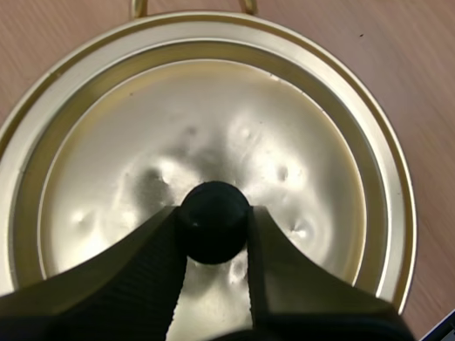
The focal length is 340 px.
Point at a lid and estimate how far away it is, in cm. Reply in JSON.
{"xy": [177, 101], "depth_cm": 14.8}
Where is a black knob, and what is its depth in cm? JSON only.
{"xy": [212, 219], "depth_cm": 11.6}
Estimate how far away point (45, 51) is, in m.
0.212
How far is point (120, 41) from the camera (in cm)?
14.0
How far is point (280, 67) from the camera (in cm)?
15.0
